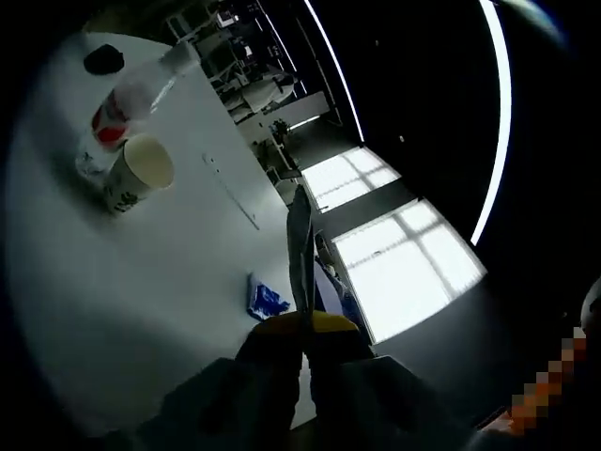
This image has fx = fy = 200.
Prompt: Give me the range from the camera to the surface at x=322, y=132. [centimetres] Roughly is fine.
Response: 568 cm

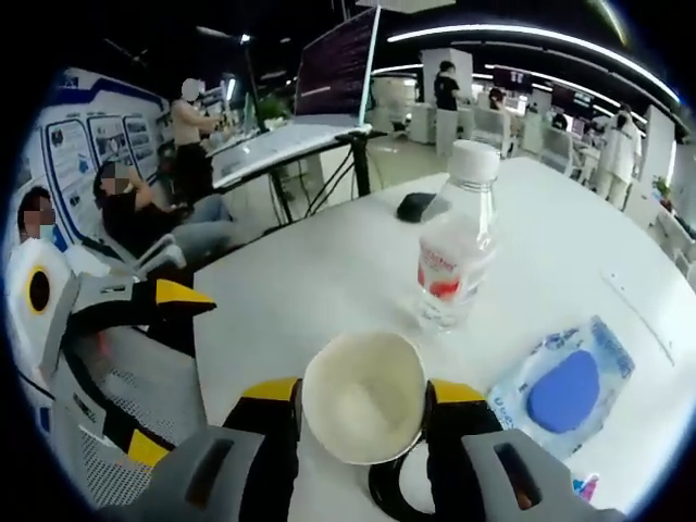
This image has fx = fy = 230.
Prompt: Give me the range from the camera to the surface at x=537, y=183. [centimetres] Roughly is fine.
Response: 50 cm

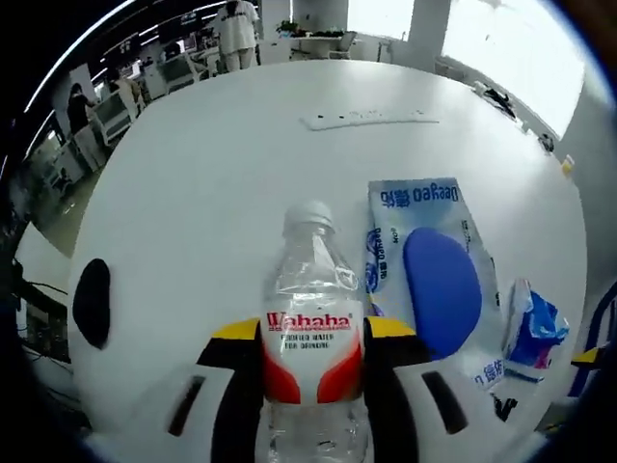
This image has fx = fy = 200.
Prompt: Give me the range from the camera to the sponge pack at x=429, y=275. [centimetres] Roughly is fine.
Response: 14 cm

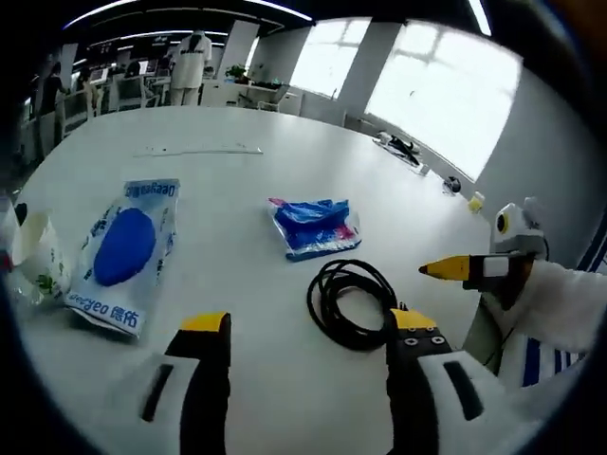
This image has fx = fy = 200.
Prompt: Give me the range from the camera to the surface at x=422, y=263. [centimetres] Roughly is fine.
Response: 33 cm

